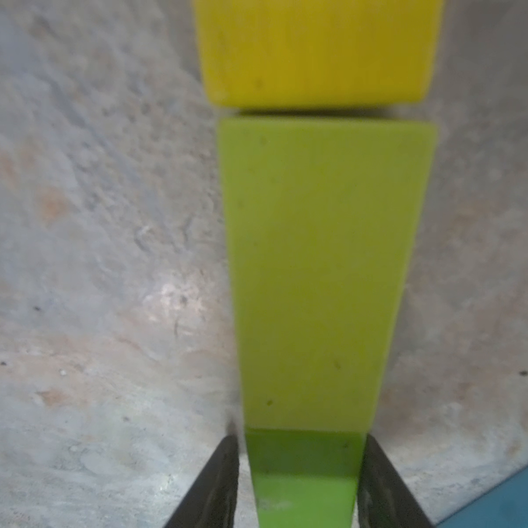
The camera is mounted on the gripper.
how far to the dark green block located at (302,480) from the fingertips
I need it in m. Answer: 0.016 m from the fingertips.
